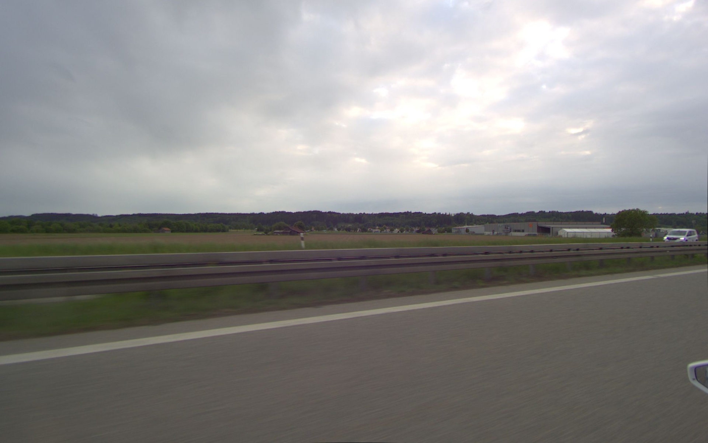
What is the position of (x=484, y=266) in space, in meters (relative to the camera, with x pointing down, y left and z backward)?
(1.07, -3.35, -9.49)

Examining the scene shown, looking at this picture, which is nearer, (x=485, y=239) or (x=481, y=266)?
(x=481, y=266)

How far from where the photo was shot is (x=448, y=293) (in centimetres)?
772

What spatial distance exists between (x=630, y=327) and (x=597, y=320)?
0.44m

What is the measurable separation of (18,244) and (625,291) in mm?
24610

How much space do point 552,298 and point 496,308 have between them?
5.99 feet

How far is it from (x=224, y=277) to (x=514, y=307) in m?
5.15

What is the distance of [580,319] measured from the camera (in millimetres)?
5743

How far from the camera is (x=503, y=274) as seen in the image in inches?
416

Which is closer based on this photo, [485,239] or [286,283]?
[286,283]

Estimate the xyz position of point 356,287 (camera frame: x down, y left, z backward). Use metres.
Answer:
(1.34, 0.02, -7.99)

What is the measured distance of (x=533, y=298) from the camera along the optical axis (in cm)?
729

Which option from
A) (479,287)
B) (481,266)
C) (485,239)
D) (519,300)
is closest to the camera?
(519,300)

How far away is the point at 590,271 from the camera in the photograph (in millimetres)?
11518

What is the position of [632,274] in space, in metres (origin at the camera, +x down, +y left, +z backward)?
(1.52, -8.78, -11.56)

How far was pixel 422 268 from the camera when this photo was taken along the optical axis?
8.27m

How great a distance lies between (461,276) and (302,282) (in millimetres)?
4434

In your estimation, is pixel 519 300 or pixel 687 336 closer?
pixel 687 336

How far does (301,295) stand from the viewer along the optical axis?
23.3ft

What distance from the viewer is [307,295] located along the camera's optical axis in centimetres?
697

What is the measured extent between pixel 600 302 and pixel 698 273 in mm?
8038

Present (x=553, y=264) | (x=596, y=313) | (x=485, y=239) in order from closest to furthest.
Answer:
1. (x=596, y=313)
2. (x=553, y=264)
3. (x=485, y=239)

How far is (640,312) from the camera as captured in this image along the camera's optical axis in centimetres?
644
